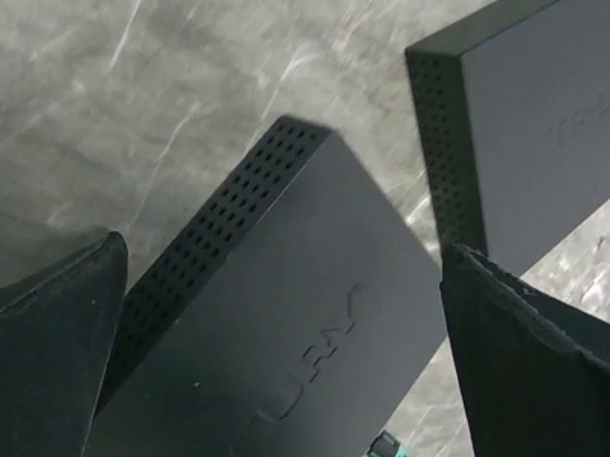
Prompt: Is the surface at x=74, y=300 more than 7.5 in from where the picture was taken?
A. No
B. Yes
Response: A

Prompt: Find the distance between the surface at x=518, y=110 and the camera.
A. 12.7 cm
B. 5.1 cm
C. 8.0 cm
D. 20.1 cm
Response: D

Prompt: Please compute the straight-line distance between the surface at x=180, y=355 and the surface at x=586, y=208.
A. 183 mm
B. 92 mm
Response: A

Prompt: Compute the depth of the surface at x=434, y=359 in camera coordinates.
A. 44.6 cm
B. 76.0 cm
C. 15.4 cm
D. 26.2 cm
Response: D

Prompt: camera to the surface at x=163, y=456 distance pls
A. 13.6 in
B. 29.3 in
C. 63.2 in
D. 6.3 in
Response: D

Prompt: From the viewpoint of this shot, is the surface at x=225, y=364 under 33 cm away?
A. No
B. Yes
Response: B

